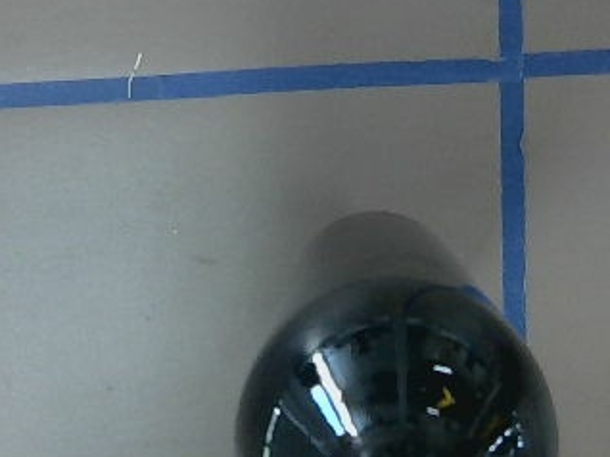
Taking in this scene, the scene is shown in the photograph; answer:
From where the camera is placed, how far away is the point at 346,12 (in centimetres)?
35.7

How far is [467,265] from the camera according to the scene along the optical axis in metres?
0.373

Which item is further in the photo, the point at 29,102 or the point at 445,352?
the point at 29,102

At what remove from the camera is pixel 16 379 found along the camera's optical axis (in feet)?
1.276

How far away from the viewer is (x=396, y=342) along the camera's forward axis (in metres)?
0.192

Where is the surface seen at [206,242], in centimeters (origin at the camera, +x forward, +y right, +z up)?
(37.5, -4.1, -0.6)

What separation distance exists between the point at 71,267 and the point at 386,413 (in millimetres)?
229

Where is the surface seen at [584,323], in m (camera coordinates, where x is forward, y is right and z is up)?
(0.376, 0.120, -0.041)

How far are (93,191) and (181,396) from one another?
9.6 cm

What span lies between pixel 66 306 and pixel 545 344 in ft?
0.675

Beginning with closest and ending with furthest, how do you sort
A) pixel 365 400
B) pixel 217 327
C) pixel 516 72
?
pixel 365 400
pixel 516 72
pixel 217 327

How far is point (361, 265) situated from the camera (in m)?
0.252

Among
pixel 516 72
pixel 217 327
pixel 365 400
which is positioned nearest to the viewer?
pixel 365 400

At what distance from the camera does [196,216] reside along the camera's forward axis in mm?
374

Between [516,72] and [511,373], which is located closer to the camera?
[511,373]

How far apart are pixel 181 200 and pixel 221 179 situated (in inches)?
0.75

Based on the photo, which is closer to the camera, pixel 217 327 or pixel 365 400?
pixel 365 400

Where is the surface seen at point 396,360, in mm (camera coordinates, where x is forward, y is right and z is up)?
(189, 19, -28)

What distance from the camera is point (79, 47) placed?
36.3 cm

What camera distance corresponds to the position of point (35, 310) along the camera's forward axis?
38.3 cm

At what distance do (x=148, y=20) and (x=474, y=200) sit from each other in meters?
0.153

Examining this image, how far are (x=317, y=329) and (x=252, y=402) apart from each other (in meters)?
0.023

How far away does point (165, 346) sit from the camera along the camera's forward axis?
1.260ft
